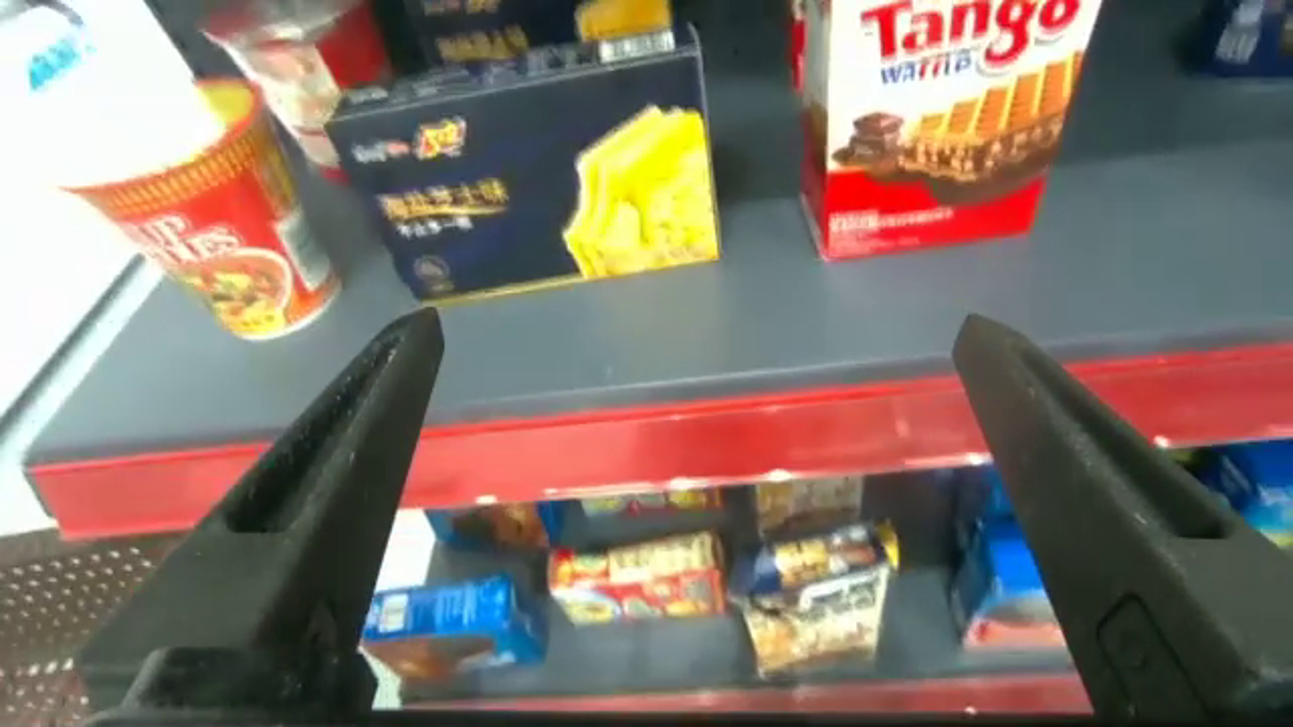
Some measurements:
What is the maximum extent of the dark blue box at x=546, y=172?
It's 15.6 centimeters long.
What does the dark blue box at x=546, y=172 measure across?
Close to 10.7 centimeters.
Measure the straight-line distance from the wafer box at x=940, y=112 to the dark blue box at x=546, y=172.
My estimate is 16.7 centimeters.
